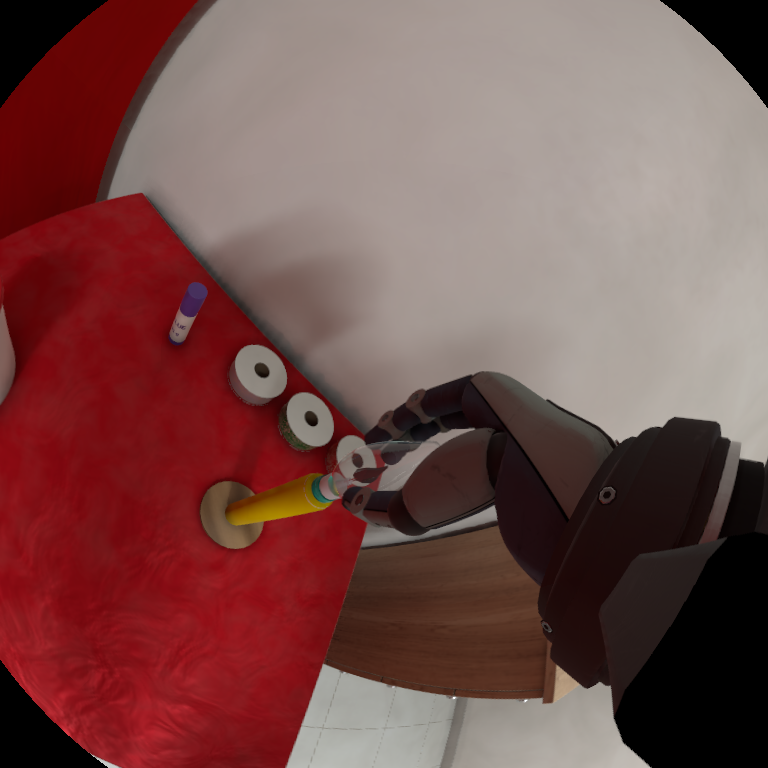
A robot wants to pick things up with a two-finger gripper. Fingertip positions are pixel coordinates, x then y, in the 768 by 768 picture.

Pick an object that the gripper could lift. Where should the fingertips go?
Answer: [[287, 398], [319, 448]]

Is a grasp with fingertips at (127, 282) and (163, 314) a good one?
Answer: No

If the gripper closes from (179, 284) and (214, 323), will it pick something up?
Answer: Yes

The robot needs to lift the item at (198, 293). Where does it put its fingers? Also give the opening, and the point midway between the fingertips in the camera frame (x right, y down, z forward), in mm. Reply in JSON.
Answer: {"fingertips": [[173, 299], [205, 314]], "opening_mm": 46, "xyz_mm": [-230, -91, 274]}

